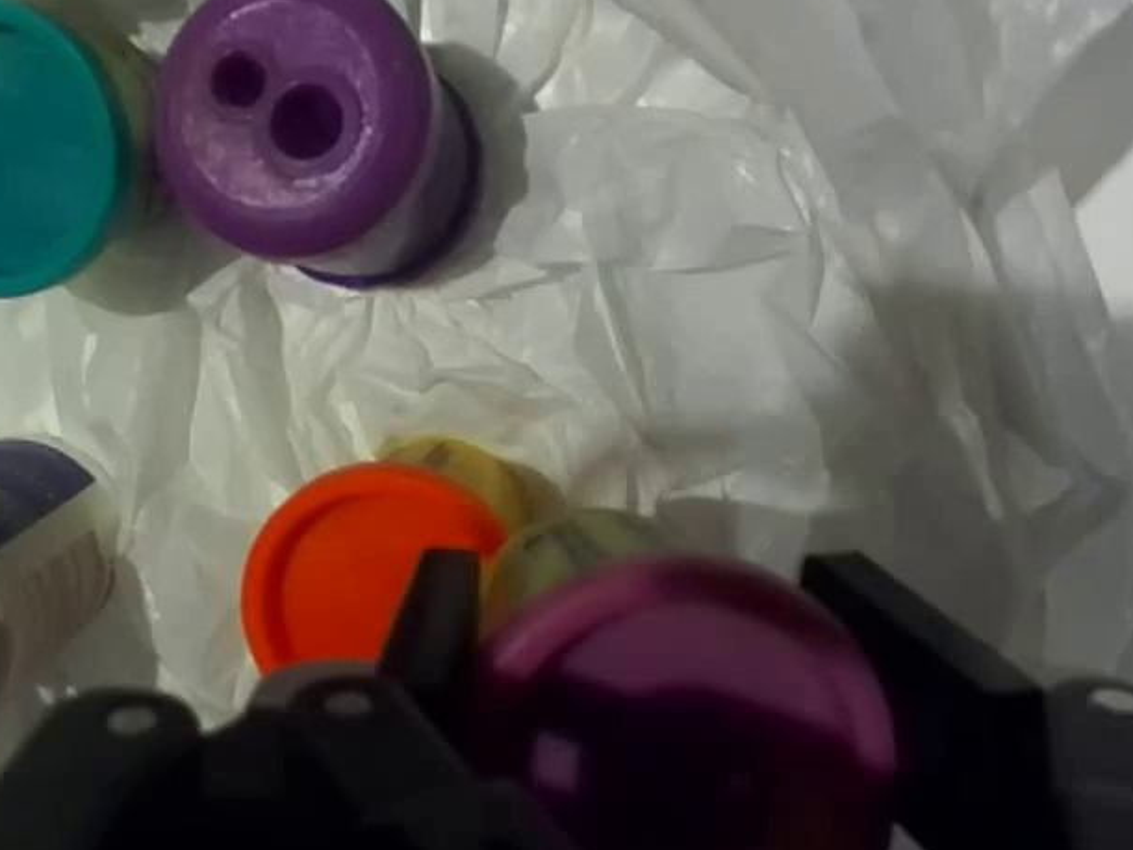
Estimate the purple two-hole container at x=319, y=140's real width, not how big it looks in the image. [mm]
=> about 44mm
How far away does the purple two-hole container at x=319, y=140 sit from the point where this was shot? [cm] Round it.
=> about 21cm
